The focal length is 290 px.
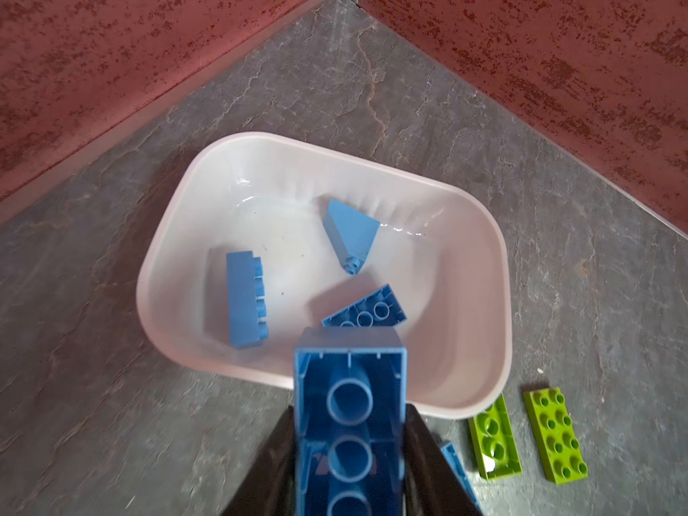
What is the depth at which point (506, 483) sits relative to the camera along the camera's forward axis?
0.23 m

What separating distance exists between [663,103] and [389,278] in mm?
410

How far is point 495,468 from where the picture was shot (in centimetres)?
22.4

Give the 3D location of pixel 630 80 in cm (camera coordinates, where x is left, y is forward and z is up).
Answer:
(-35.5, 35.0, 20.6)

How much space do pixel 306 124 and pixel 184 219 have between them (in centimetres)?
17.7

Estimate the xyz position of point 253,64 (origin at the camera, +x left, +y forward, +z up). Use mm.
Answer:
(105, 336, 209)

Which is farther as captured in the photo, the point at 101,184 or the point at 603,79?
the point at 603,79

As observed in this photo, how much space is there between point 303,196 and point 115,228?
0.521 feet

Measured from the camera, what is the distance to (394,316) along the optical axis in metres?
0.24

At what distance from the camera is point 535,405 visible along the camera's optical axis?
0.24m

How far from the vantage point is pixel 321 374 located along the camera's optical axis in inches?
3.36

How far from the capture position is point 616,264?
32.6cm

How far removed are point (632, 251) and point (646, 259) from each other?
0.059 feet

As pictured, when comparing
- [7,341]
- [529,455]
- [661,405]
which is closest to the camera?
[7,341]

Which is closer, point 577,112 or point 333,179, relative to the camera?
point 333,179

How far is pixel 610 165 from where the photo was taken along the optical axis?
0.42m

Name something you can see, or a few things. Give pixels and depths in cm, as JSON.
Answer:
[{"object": "white tub", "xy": [405, 230], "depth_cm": 28.6}]

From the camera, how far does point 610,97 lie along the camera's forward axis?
1.219ft
